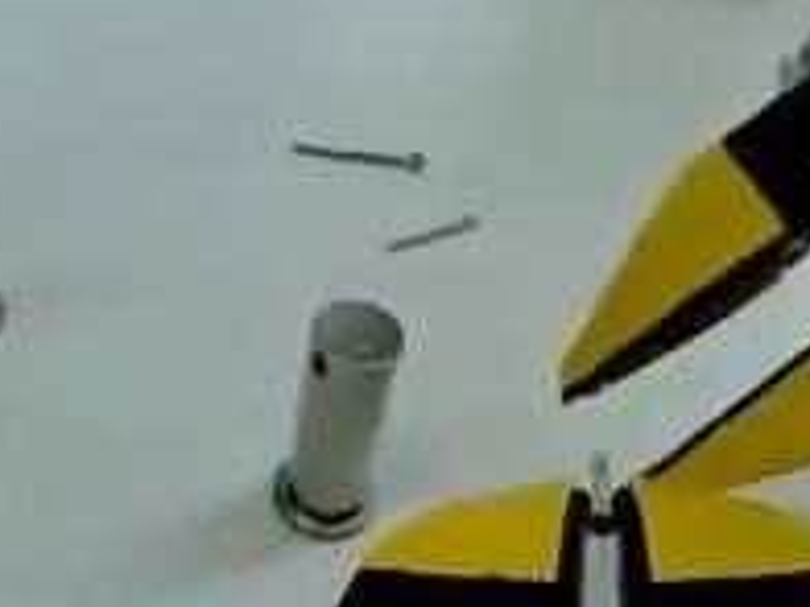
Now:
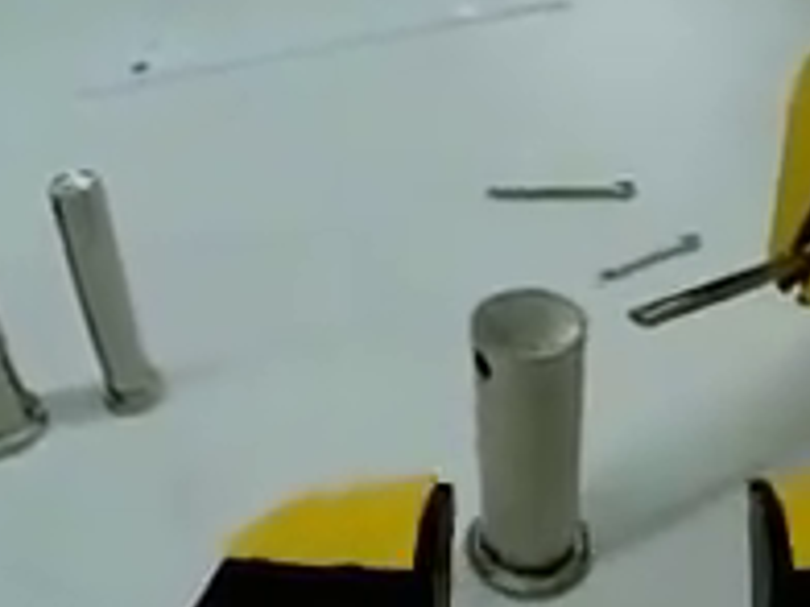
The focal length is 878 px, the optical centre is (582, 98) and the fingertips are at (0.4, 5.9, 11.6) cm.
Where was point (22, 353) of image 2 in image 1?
out of view
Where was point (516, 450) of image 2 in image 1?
[333, 430]
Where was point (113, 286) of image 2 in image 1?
out of view
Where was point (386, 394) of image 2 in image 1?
[202, 341]
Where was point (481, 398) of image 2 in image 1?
[309, 386]
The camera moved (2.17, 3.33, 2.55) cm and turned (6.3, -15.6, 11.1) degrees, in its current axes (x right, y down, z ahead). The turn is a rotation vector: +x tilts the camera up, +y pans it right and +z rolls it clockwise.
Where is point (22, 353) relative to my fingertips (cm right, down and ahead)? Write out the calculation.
Same point in image 1: out of view, so can't triangulate
Estimated depth: about 20.3 cm
Right of the camera: about -15.8 cm
Down from the camera: about 7.2 cm
Offset = (right, down, depth) - fingertips = (-15.8, 7.2, 20.3) - (0.4, 5.9, 11.6) = (-16.2, 1.3, 8.7) cm
Is that point where the fingertips would close? no
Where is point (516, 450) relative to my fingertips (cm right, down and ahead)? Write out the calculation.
Same point in image 1: (333, 430)
Lens distortion: too large to triangulate
Estimated depth: about 14.4 cm
Right of the camera: about -1.2 cm
Down from the camera: about 6.1 cm
Offset = (right, down, depth) - fingertips = (-1.2, 6.1, 14.4) - (0.4, 5.9, 11.6) = (-1.6, 0.2, 2.8) cm
Is that point where the fingertips would close? no
